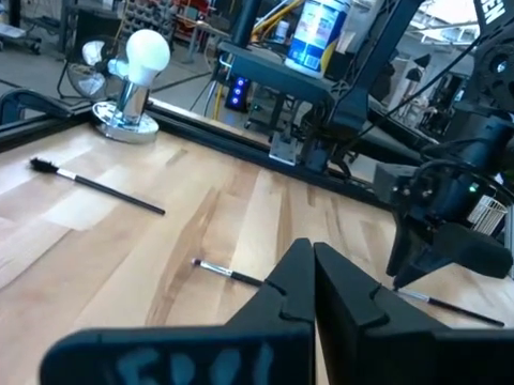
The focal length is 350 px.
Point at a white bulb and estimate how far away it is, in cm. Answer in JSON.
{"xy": [147, 44], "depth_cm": 47.5}
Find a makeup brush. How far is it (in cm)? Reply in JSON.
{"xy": [42, 166], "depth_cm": 36.8}
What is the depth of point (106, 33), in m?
3.375
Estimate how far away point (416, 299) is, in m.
0.407
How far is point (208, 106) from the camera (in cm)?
105.8
